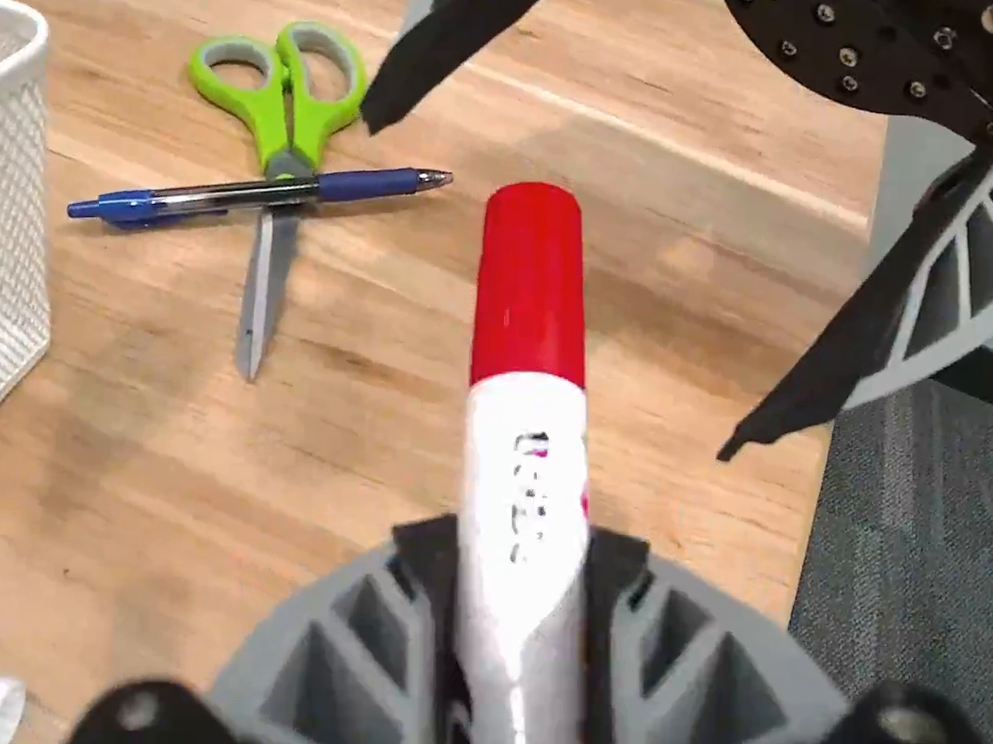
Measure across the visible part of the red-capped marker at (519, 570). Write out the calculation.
Real size: about 1.5 cm
Opposite edges: (459, 570), (583, 571)
Size in pixels = sqrt((583 - 459)^2 + (571 - 570)^2) = 124 px
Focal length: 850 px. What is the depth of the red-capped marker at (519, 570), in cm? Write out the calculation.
Depth = focal length * real size / size in pixels = 850 * 1.5 / 124 = 10.3 cm
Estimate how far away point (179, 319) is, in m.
0.279
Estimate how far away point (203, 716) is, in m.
0.072
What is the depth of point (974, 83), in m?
0.173
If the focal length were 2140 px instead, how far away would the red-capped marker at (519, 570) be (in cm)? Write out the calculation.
Depth = focal length * real size / size in pixels = 2140 * 1.5 / 124 = 25.9 cm
